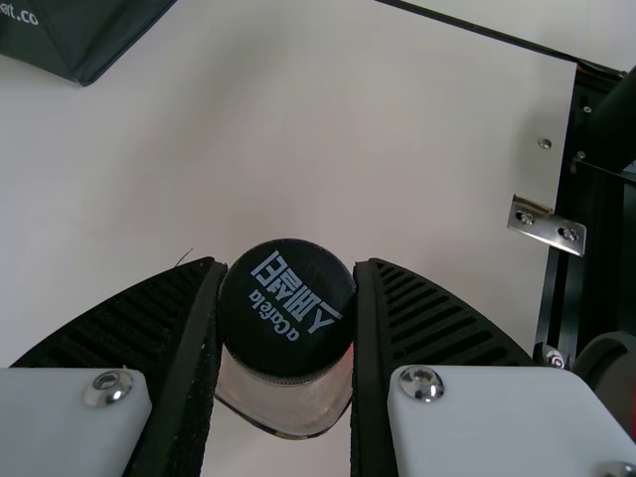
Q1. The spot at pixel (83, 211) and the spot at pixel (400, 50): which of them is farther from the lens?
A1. the spot at pixel (400, 50)

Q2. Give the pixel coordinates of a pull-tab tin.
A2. I don't see a pull-tab tin.

